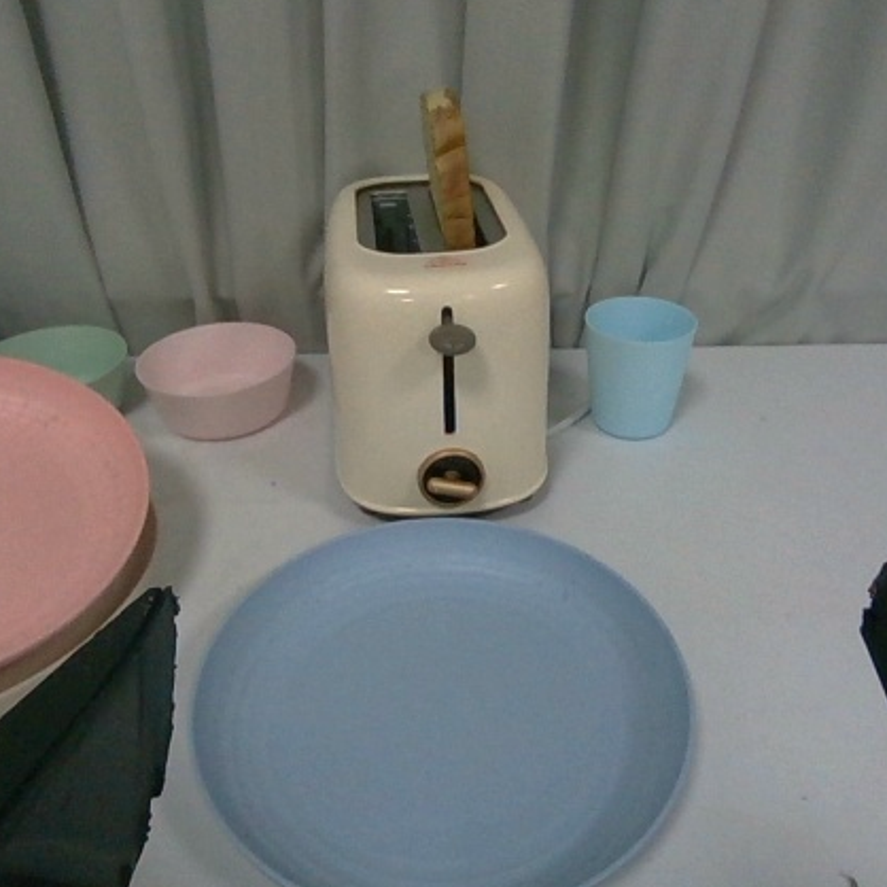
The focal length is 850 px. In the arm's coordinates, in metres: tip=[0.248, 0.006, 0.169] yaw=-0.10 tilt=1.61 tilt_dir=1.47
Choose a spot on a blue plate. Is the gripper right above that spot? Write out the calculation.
Blue plate: pixel (444, 709)
Where the gripper would land: below the picture
Gap right in the picture ≈ -0.003 m
Gap up in the picture ≈ 0.204 m
Picture right, in the arm's axes = (cos(yaw), sin(yaw)) = (cos(-0.10), sin(-0.10)) = (0.995, -0.100)
Picture up, in the arm's axes = (-sin(yaw), cos(yaw)) = (0.100, 0.995)
Move = gap right · picture right + gap up · picture up = -0.003 · (0.995, -0.100) + 0.204 · (0.100, 0.995) = (0.017, 0.203) m
Goal = tip + move = (0.248, 0.006) + (0.017, 0.203) = (0.265, 0.209) m
Length of the move = √(0.017² + 0.203²) = 0.204 m
Lined up (within 0.02 m)? 0.204 ≥ 0.02, so no
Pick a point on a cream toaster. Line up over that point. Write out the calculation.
Cream toaster: pixel (440, 329)
Where the gripper would land: below the picture
Gap right in the picture ≈ 0.000 m
Gap up in the picture ≈ 0.331 m
Picture right, in the arm's axes = (cos(yaw), sin(yaw)) = (cos(-0.10), sin(-0.10)) = (0.995, -0.100)
Picture up, in the arm's axes = (-sin(yaw), cos(yaw)) = (0.100, 0.995)
Move = gap right · picture right + gap up · picture up = 0.000 · (0.995, -0.100) + 0.331 · (0.100, 0.995) = (0.033, 0.329) m
Goal = tip + move = (0.248, 0.006) + (0.033, 0.329) = (0.281, 0.335) m
Length of the move = √(0.033² + 0.329²) = 0.331 m
Lined up already (within 0.02 m)? 0.331 ≥ 0.02, so no
